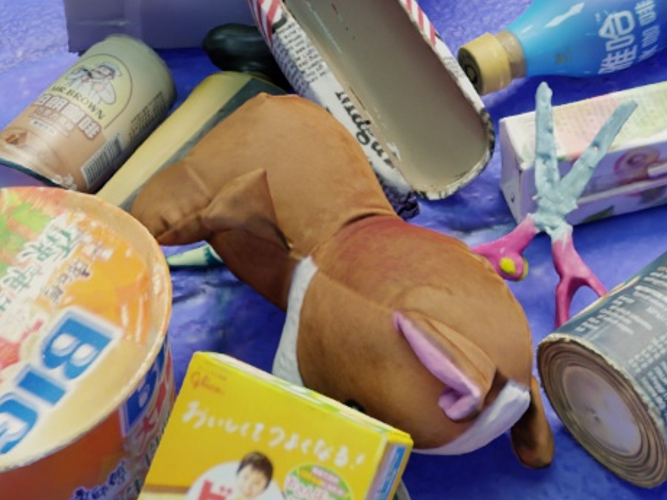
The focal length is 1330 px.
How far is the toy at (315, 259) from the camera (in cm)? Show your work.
Edge pixels: (200, 141), (547, 467)
Actual size: about 20.3 cm
Size in the image = sqrt((547 - 200)^2 + (467 - 141)^2) = 476 px
Distance from the camera = focal length * actual size / size in the image = 1330 * 20.3 / 476 = 56.7 cm
